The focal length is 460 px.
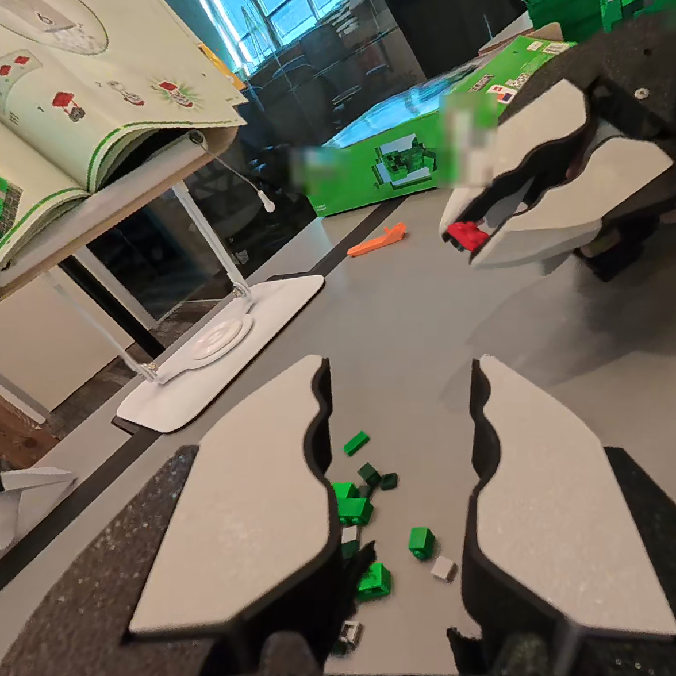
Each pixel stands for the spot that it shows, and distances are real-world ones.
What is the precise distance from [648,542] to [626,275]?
9.43 inches

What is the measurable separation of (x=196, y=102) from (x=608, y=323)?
0.398 m

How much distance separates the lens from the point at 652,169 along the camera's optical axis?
0.618ft

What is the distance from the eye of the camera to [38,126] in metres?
0.393

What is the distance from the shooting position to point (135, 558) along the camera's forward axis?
0.072 meters

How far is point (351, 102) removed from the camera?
4025mm

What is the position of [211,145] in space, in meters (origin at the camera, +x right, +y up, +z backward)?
(-0.111, 0.178, -0.491)

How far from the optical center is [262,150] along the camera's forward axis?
156.69 inches

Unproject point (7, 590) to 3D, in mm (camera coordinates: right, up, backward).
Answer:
(-233, -186, -354)

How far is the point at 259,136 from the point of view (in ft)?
13.576

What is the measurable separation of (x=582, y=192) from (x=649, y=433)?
0.106 metres

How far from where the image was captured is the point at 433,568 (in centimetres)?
17.8

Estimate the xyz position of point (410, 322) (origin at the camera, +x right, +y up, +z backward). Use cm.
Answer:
(6.0, 1.0, -34.8)

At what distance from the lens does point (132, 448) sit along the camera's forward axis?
1.423 ft

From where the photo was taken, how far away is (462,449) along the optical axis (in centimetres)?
22.0
